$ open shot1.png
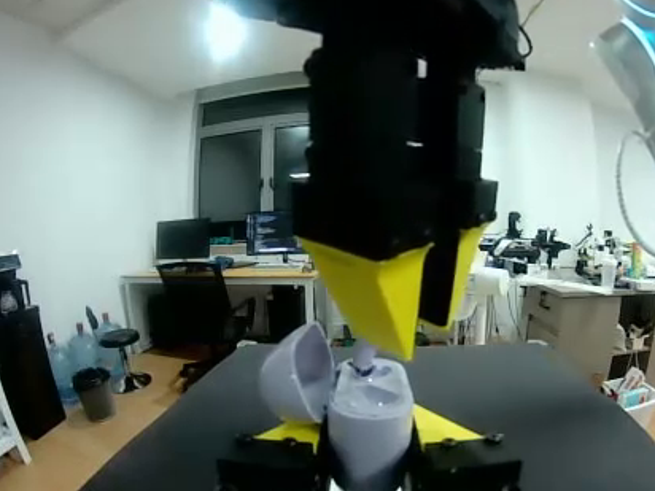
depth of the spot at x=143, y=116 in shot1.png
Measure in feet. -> Roughly 8.4 feet
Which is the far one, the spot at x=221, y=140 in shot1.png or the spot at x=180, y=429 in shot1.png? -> The spot at x=221, y=140 in shot1.png
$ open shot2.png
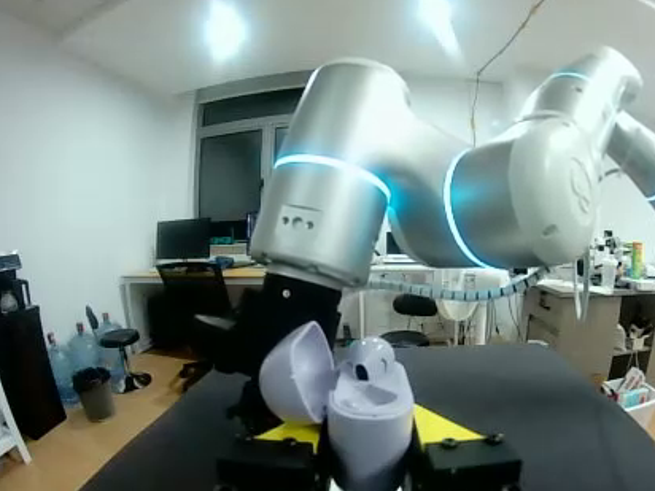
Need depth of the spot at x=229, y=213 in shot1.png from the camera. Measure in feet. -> Roughly 10.5 feet
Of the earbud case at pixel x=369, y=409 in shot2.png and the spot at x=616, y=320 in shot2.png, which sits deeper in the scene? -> The spot at x=616, y=320 in shot2.png
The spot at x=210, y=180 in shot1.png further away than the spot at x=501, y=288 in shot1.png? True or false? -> True
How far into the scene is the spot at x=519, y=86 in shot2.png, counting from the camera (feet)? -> Roughly 7.7 feet
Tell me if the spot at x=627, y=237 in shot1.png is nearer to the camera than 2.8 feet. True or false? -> False
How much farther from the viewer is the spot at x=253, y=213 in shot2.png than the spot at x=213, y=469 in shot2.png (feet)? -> Roughly 7.6 feet
